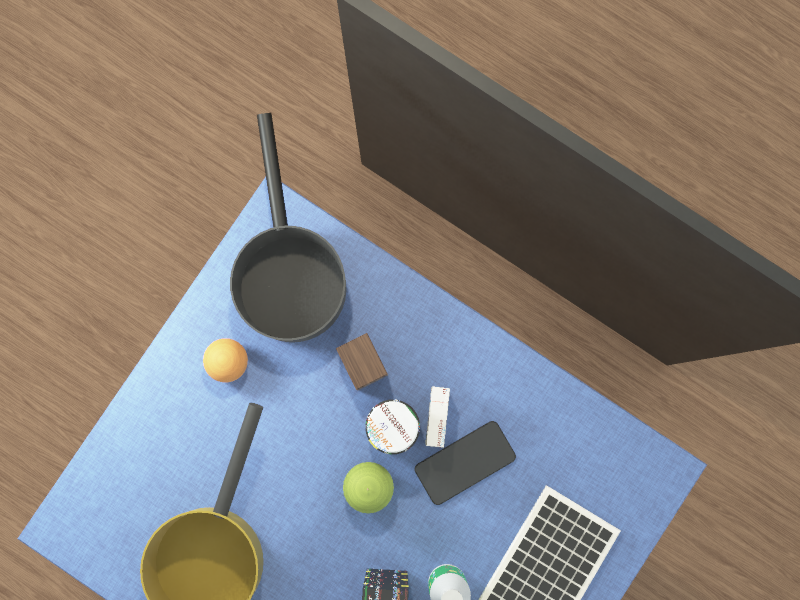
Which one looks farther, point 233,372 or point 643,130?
point 643,130

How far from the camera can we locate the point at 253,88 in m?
2.898

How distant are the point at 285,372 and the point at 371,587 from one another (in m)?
0.385

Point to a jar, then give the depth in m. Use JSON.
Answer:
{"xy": [392, 427], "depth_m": 1.821}

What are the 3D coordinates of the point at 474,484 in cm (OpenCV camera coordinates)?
(11.3, 28.0, 190.8)

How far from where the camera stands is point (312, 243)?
1.943 meters

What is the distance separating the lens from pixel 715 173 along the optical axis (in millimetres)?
2882

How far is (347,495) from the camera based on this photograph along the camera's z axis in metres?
1.859

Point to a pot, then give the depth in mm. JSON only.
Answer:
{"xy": [208, 543], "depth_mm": 1902}

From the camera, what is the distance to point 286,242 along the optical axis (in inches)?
76.49

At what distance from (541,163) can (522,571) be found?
2.003 ft

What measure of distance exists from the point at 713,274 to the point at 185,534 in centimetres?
87.8

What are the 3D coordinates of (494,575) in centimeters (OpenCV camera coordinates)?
(14.2, 41.4, 189.0)

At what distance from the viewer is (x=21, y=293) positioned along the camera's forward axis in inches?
112.44

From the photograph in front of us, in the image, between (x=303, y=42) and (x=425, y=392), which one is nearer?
(x=425, y=392)

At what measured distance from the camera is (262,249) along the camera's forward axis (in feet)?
6.371

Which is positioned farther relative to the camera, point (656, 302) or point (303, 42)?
point (303, 42)

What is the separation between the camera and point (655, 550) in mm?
2806

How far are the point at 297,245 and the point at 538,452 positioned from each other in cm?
48.7
